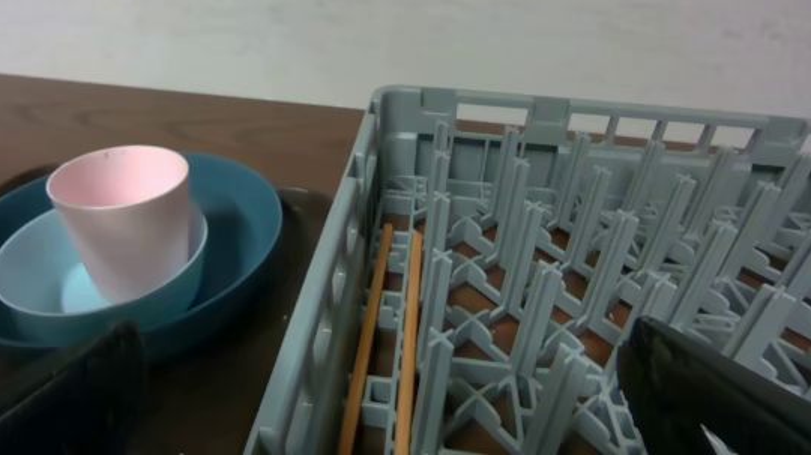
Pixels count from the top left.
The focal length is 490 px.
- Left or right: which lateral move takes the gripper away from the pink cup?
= right
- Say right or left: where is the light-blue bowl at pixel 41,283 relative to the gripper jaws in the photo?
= left
